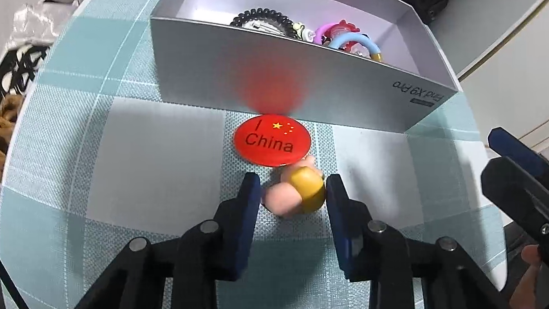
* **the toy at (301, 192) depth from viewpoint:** 4.3 inches.
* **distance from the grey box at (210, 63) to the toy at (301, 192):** 2.9 inches.
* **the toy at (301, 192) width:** 1.2 inches.
